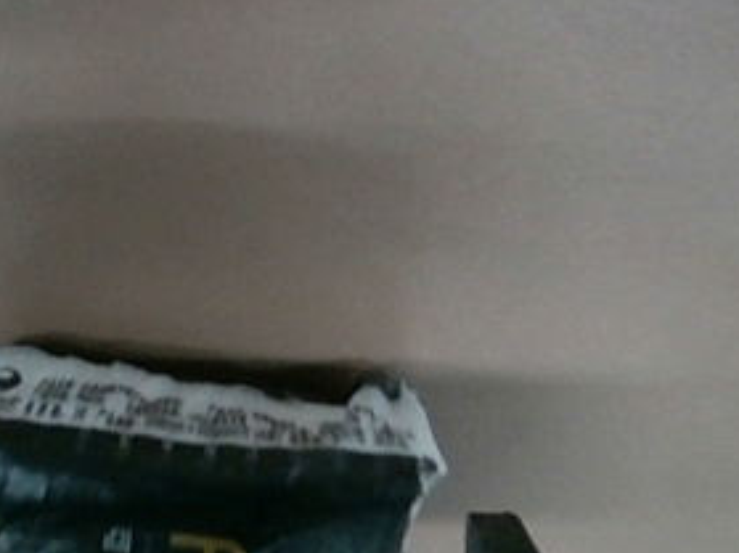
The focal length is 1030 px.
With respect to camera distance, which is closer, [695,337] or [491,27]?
[491,27]

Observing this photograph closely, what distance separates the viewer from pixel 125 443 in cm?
14.6

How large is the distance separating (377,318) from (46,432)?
0.055 meters

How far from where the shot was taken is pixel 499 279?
0.549ft

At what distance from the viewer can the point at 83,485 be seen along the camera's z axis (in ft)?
0.473

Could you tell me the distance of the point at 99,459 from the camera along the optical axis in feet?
0.475

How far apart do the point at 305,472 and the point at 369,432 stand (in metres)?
0.012

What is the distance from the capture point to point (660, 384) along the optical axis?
0.180 metres

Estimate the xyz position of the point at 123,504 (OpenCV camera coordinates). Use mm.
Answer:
(-35, 32, 145)

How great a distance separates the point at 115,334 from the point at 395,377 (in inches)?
1.83

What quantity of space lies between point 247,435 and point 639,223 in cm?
6.9

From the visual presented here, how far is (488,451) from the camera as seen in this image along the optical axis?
0.182 metres

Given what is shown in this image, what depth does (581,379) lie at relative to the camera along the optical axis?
177 millimetres

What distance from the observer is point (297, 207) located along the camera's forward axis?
158 mm

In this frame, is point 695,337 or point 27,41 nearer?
point 27,41

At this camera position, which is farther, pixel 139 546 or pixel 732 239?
pixel 732 239

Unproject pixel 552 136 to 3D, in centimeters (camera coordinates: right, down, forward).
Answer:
(2.7, -2.1, 15.8)

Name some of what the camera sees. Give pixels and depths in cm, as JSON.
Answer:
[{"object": "black packet", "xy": [173, 530], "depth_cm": 14.7}]
